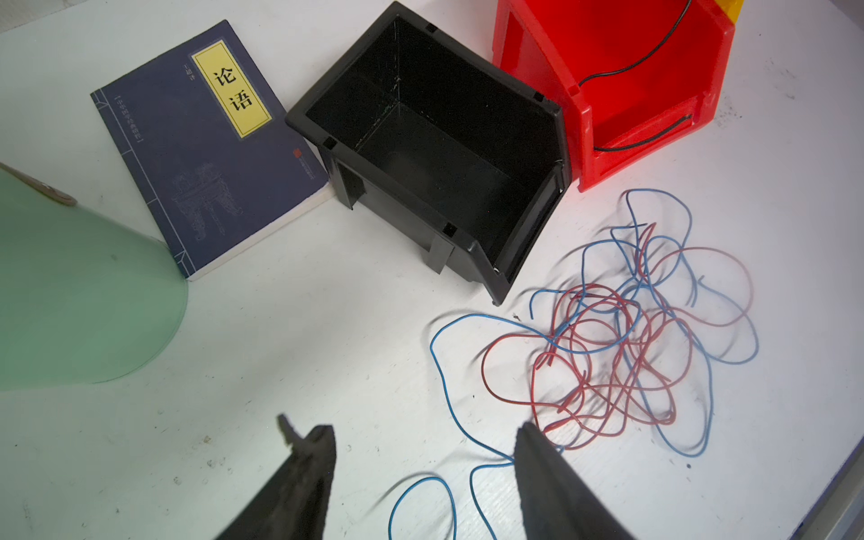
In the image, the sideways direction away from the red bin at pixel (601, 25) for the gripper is left.
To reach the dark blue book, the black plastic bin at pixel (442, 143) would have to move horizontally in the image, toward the left.
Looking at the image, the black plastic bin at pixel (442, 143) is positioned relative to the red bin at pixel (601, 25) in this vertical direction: down.
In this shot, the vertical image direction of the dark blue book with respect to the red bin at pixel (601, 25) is down.
